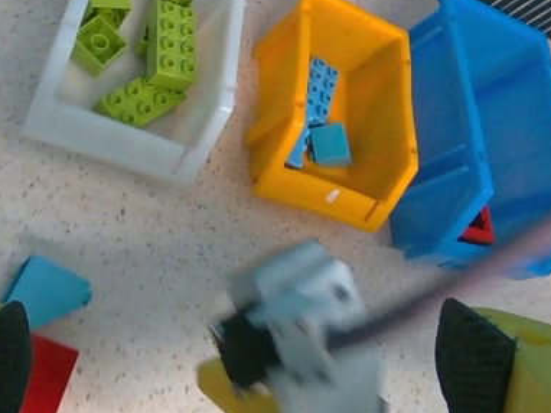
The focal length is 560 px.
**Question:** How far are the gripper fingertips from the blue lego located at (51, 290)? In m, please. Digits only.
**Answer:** 0.254

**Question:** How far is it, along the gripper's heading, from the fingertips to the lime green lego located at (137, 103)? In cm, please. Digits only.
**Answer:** 30.3

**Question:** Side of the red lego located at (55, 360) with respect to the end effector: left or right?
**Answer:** left

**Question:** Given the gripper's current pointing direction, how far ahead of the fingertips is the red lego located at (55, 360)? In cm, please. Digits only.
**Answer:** 14.6

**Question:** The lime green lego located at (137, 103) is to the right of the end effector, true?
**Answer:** nope

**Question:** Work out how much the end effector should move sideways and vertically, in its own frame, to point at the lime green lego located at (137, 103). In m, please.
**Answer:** 0.071 left, 0.097 down

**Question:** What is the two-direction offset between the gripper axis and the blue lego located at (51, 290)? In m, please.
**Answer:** 0.104 left, 0.155 down

